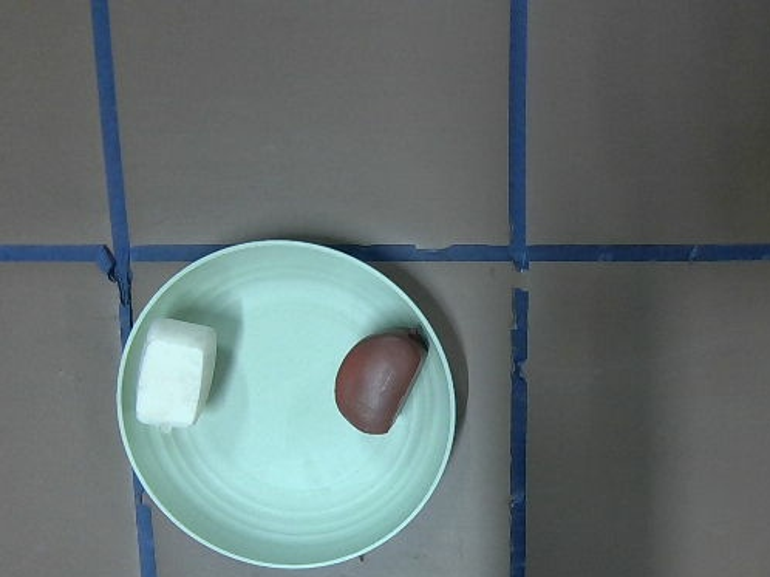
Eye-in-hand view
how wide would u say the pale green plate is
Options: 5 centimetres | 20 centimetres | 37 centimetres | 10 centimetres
20 centimetres
